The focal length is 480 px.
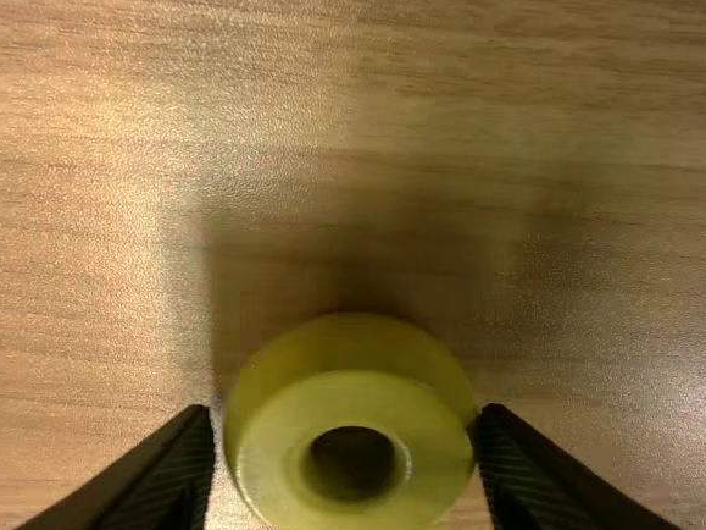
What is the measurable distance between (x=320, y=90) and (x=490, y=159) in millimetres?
32

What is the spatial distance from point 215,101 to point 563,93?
5.8 centimetres

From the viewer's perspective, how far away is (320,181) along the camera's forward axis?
84 millimetres

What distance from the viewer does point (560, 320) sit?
0.10 meters

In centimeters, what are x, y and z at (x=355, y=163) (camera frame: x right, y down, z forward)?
(0.0, -1.8, 8.3)

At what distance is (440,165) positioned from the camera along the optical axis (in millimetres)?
84

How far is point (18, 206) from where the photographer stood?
8.3cm

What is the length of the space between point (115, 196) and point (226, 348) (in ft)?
0.12

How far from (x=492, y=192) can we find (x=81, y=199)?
74 mm

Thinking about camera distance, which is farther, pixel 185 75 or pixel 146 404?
pixel 146 404

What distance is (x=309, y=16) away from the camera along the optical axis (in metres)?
0.07

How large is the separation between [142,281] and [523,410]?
3.35 inches

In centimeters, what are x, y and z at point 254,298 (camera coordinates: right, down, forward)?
(-1.9, 0.7, 9.2)

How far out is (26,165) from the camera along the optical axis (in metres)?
0.08

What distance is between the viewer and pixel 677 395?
0.350 ft

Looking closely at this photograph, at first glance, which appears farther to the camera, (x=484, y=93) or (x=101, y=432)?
(x=101, y=432)

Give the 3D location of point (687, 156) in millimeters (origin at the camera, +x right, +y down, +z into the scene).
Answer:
(60, -19, 86)

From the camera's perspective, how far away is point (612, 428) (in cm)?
11.0

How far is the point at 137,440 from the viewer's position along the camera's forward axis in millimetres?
104
